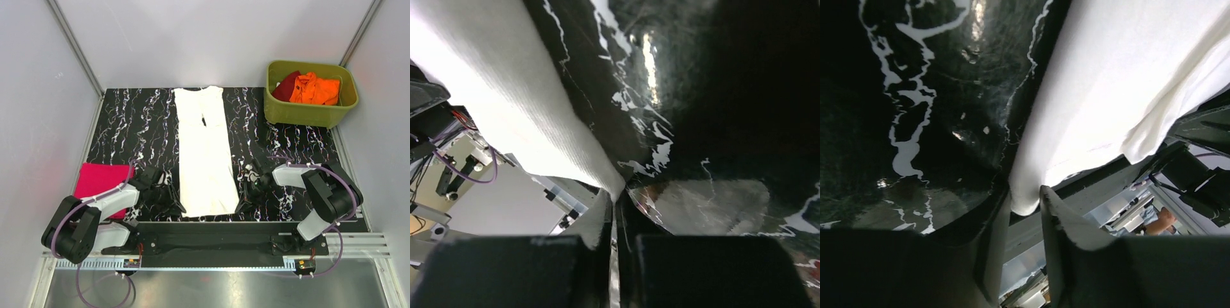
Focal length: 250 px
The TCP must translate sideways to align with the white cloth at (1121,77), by 0.049 m to the right.
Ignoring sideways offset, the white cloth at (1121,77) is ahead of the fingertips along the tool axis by 0.027 m.
